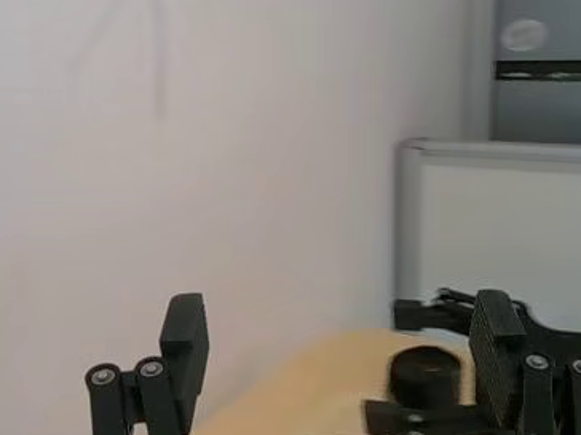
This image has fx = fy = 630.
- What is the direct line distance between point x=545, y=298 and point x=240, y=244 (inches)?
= 16.2
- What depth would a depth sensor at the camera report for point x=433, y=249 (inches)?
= 33.2
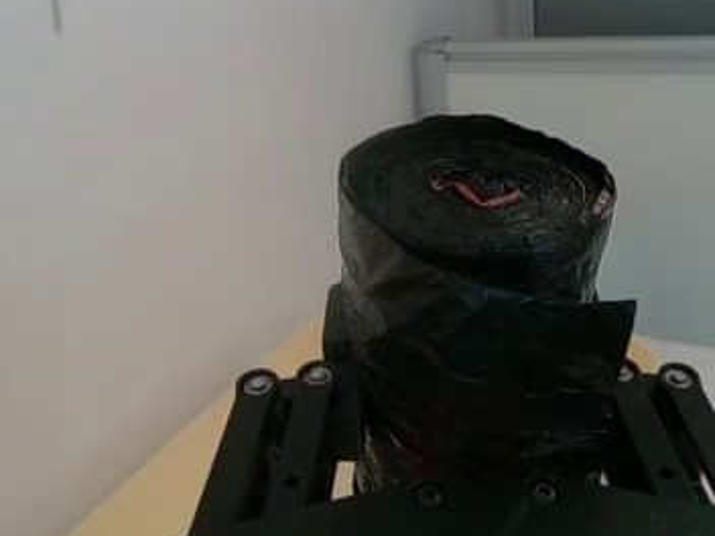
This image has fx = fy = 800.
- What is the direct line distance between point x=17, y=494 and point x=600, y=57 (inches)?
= 23.6
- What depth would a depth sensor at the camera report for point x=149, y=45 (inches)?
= 19.7
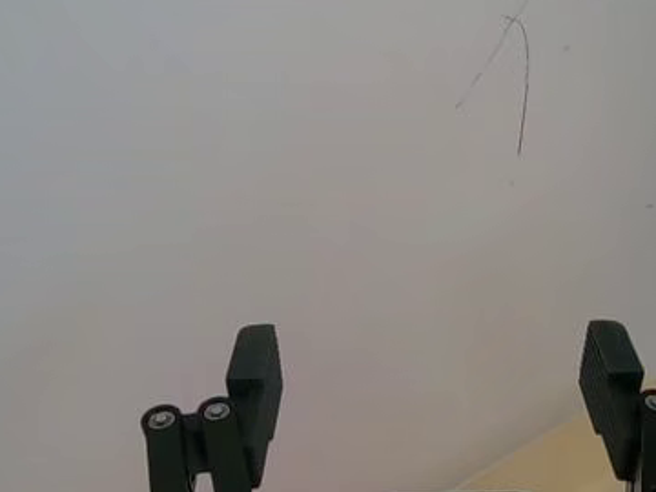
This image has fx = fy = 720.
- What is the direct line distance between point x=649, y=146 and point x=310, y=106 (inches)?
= 16.6
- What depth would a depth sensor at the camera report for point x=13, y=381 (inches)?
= 14.7
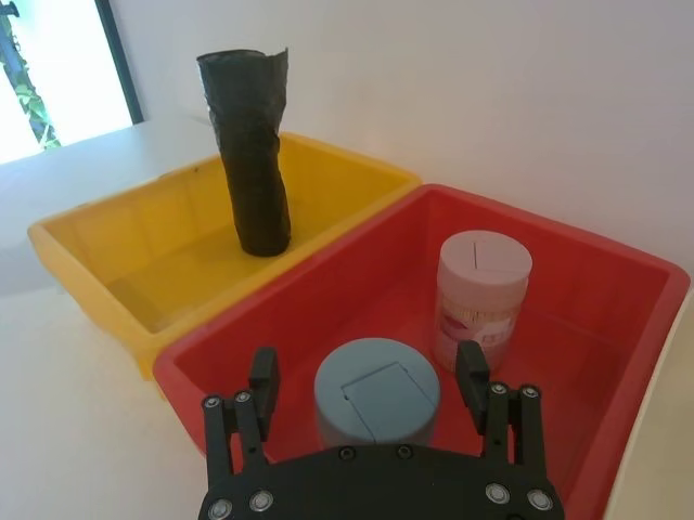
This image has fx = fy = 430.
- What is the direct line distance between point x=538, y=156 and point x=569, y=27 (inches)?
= 3.4
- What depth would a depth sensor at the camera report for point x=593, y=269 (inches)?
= 10.7
